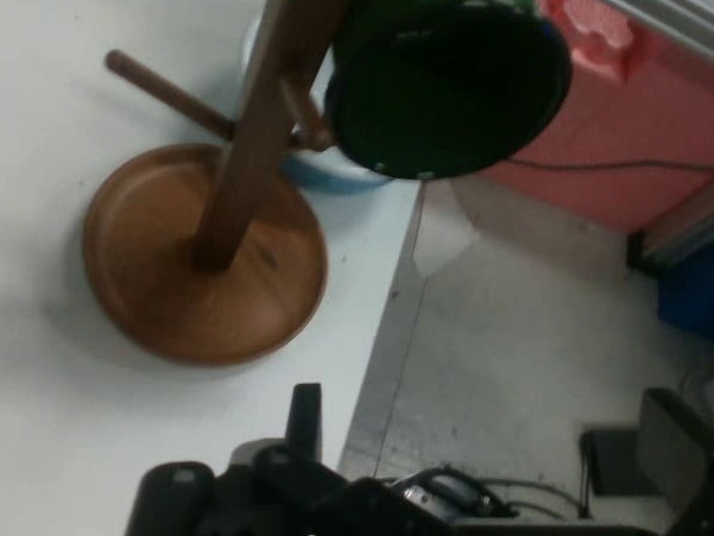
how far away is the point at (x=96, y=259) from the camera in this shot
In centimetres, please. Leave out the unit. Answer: 42.5
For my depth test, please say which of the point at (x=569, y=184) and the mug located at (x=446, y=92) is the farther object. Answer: point at (x=569, y=184)
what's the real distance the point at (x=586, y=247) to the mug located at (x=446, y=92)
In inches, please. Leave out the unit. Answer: 43.4
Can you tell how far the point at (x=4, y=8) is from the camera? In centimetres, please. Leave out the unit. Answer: 49.4
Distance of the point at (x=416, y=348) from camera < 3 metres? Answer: Yes
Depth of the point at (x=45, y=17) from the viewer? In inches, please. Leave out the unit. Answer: 19.8
